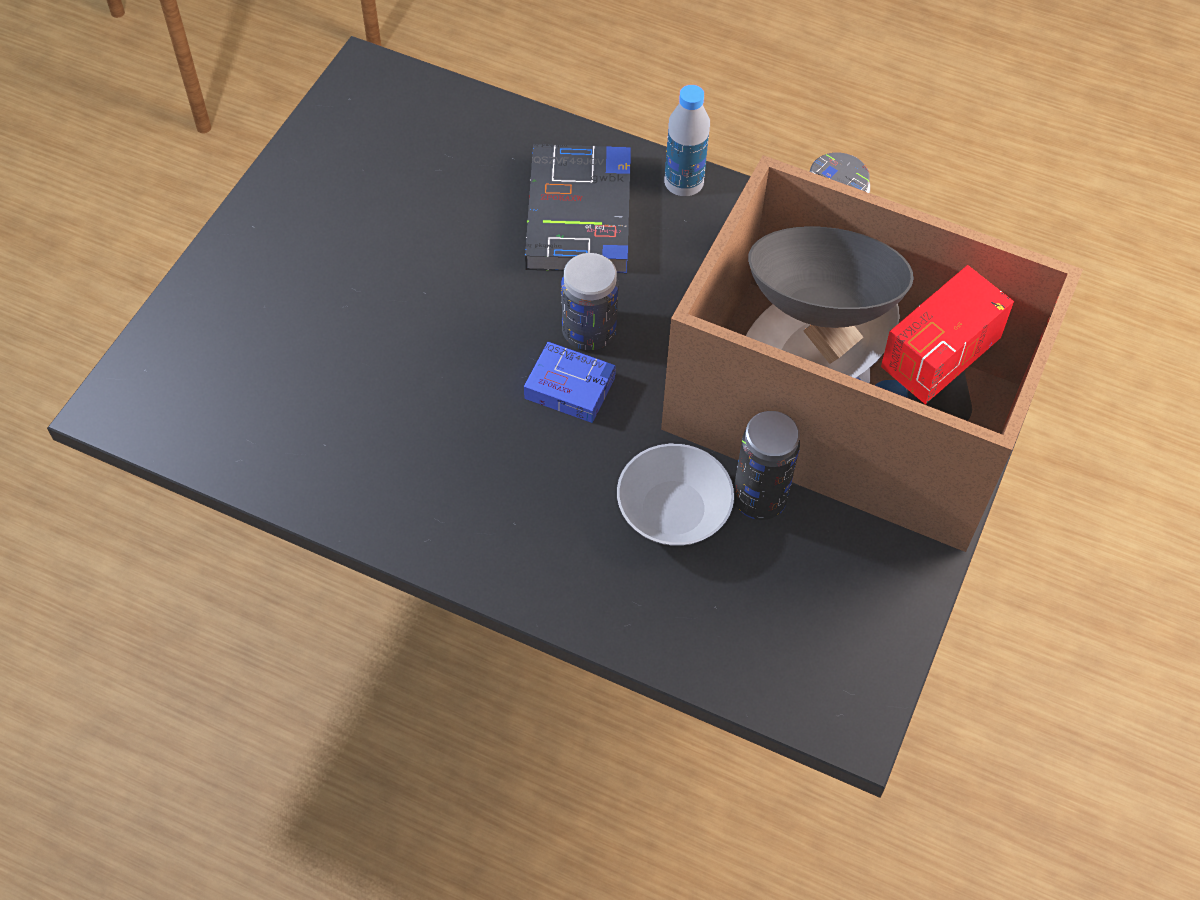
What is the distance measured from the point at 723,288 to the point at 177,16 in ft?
4.68

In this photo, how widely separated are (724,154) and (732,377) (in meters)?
1.38

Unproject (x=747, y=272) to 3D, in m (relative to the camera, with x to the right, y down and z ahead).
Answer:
(0.181, -0.218, 1.924)

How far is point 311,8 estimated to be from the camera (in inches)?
125.88

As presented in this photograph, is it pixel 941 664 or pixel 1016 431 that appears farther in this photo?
pixel 941 664

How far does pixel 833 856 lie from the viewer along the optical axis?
228.4 centimetres

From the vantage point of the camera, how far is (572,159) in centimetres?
204.9

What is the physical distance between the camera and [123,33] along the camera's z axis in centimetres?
315.1

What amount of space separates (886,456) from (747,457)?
0.15 meters

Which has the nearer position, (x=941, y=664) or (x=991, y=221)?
(x=941, y=664)

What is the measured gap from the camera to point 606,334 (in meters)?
1.90

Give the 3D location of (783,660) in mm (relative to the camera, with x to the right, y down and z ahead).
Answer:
(200, 229, 1707)

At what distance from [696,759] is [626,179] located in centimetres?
88.7

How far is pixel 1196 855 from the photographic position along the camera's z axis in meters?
2.29

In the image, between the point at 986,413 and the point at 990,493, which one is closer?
the point at 990,493

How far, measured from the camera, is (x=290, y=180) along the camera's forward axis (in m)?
2.06

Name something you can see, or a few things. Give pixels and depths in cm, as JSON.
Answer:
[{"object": "jar", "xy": [766, 465], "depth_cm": 169.4}, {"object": "block", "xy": [833, 340], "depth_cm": 175.0}]

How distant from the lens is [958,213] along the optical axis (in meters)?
2.94
